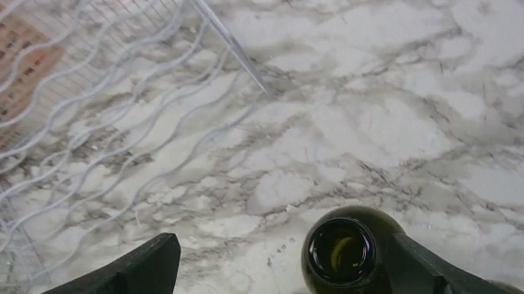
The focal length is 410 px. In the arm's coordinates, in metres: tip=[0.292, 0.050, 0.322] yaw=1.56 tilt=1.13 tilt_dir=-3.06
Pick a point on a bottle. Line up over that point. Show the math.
Bottle: pixel (344, 271)
Where the gripper would land: (321, 261)
Gap right in the picture: about 0.013 m
Gap up in the picture: about -0.006 m
Picture right, in the arm's axes = (cos(yaw), sin(yaw)) = (cos(1.56), sin(1.56)) = (0.011, 1.000)
Picture up, in the arm's axes = (-sin(yaw), cos(yaw)) = (-1.000, 0.011)
Move = gap right * picture right + gap up * picture up = 0.013 * (0.011, 1.000) + (-0.006) * (-1.000, 0.011) = (0.006, 0.013) m
Goal = tip + move = (0.292, 0.050) + (0.006, 0.013) = (0.298, 0.063) m
Length of the move = sqrt(0.006^2 + 0.013^2) = 0.014 m
Lined up before moving (within 0.02 m)? 0.014 < 0.02, so yes
